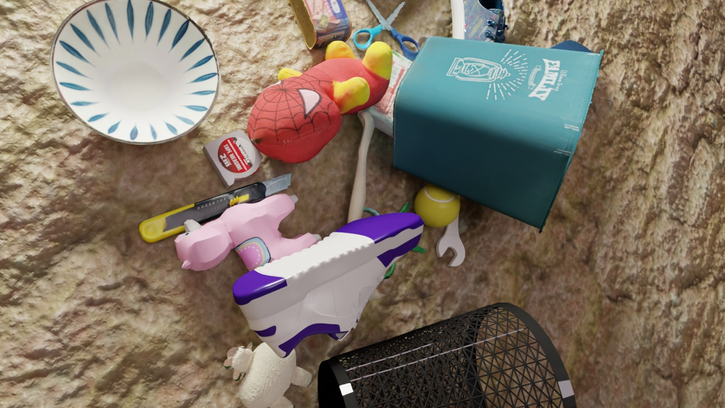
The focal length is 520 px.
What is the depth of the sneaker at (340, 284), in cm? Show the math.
Opposite edges: (242, 313), (423, 225)
Actual size across the view ≈ 23.6 cm
Apparent size = √((423 − 242)² + (313 − 225)²) = 201 px
Depth = focal length × actual size / apparent size = 520 × 23.6 / 201 = 61.1 cm
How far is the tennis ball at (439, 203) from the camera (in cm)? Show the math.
Opposite edges: (413, 206), (460, 206)
Actual size across the view ≈ 6.7 cm
Apparent size = 460 − 413 = 47 px
Depth = focal length × actual size / apparent size = 520 × 6.7 / 47 = 74.1 cm
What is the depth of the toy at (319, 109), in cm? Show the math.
Opposite edges: (259, 151), (386, 43)
Actual size across the view ≈ 21.7 cm
Apparent size = √((386 − 259)² + (151 − 43)²) = 167 px
Depth = focal length × actual size / apparent size = 520 × 21.7 / 167 = 67.6 cm
